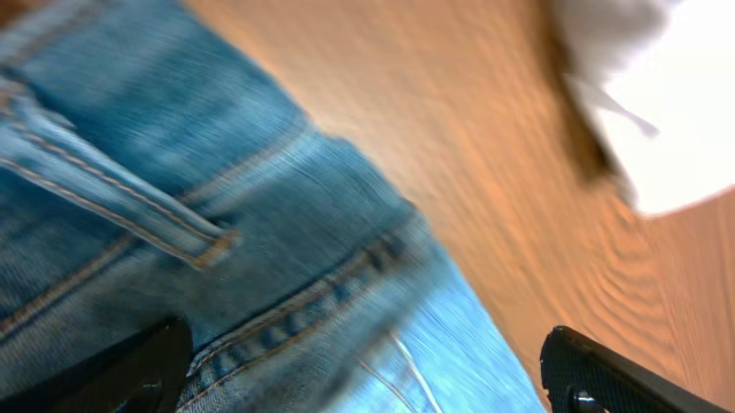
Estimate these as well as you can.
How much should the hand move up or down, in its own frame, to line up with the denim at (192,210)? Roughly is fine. Up by 3 centimeters
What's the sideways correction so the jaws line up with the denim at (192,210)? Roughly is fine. Left by 5 centimeters
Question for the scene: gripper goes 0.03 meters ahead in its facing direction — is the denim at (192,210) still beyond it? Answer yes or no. No
